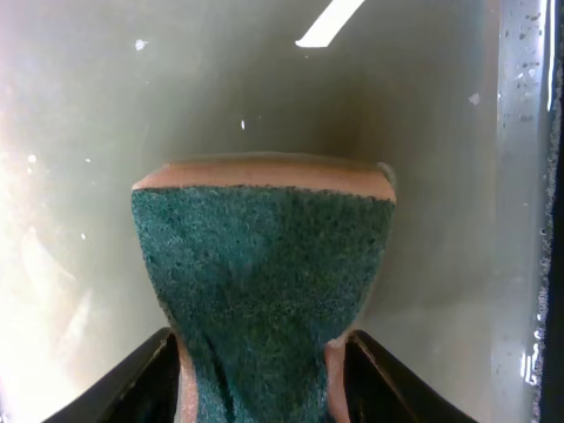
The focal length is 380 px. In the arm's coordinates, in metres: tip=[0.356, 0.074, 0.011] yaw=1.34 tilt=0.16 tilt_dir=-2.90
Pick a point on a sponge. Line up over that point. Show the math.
Sponge: pixel (264, 229)
Going straight down, the gripper lands at: (258, 349)
Gap right in the image ~ 0.001 m
Gap up in the image ~ 0.035 m
Image right, in the arm's axes = (cos(yaw), sin(yaw)) = (cos(1.34), sin(1.34)) = (0.229, 0.973)
Image up, in the arm's axes = (-sin(yaw), cos(yaw)) = (-0.973, 0.229)
Move = gap right * image right + gap up * image up = 0.001 * (0.229, 0.973) + 0.035 * (-0.973, 0.229) = (-0.034, 0.009) m
Target = tip + move = (0.356, 0.074) + (-0.034, 0.009) = (0.322, 0.083) m
Length of the move = sqrt((-0.034)**2 + 0.009**2) = 0.035 m
Lined up before moving (within 0.02 m)? 0.035 >= 0.02, so no
